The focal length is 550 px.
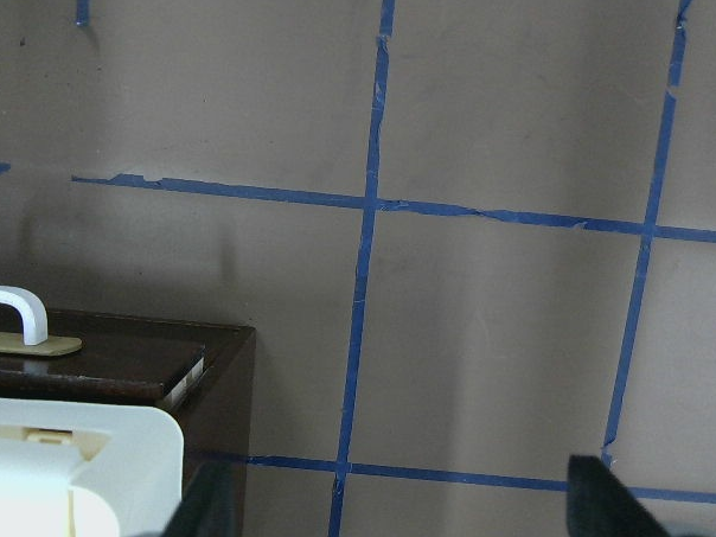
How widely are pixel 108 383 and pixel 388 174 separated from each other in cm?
27.1

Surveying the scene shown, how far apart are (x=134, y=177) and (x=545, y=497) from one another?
46.1 cm

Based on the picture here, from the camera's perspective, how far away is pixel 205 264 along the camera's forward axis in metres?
0.471

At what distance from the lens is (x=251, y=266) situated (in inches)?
18.56

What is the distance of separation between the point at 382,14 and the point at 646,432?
42.8cm

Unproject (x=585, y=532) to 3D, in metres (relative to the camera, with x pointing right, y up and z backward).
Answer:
(0.056, -0.065, -0.134)

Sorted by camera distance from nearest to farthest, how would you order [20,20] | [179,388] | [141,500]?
[141,500] → [179,388] → [20,20]

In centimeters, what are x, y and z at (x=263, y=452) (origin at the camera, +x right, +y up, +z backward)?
(-8.5, -16.6, -49.6)

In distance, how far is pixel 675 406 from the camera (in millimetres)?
492

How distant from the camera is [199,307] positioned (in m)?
0.476

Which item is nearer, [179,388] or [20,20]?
[179,388]

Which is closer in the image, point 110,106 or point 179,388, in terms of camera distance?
point 179,388

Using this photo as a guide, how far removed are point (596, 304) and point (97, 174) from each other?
17.24 inches

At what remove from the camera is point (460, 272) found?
473mm

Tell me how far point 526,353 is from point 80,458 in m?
0.371

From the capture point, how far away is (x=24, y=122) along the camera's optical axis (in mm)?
453

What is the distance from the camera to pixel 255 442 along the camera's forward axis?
495 mm

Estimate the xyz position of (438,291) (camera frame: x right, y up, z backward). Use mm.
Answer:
(69, -19, -476)

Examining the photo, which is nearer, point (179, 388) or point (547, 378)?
point (179, 388)

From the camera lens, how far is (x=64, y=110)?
45.2 centimetres

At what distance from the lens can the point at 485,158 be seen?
1.508 ft

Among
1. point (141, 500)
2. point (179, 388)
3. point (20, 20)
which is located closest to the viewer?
point (141, 500)

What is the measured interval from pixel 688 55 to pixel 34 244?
565mm
